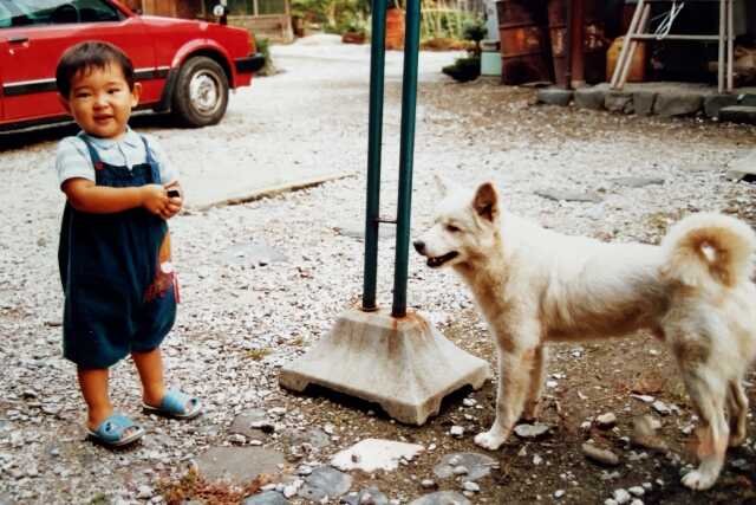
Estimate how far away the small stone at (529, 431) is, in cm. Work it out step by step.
Endpoints: (513, 432), (549, 429)
Physical size ≈ 14.4 cm
Apparent size = sqrt((549 - 513)^2 + (432 - 429)^2) = 36 px
Focal length ≈ 750 px
Depth = focal length * physical size / apparent size = 750 * 14.4 / 36 = 300.0 cm
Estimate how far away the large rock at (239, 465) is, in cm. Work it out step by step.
Endpoints: (194, 462), (284, 462)
Physical size ≈ 33.5 cm
Apparent size = 284 - 194 = 90 px
Depth = focal length * physical size / apparent size = 750 * 33.5 / 90 = 279.2 cm
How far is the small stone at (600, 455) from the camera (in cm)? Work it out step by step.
Endpoints: (581, 447), (619, 462)
Physical size ≈ 15.2 cm
Apparent size = sqrt((619 - 581)^2 + (462 - 447)^2) = 41 px
Depth = focal length * physical size / apparent size = 750 * 15.2 / 41 = 278.0 cm
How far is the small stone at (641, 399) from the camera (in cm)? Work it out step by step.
Endpoints: (630, 395), (654, 397)
Physical size ≈ 10.4 cm
Apparent size = sqrt((654 - 630)^2 + (397 - 395)^2) = 24 px
Depth = focal length * physical size / apparent size = 750 * 10.4 / 24 = 325.0 cm
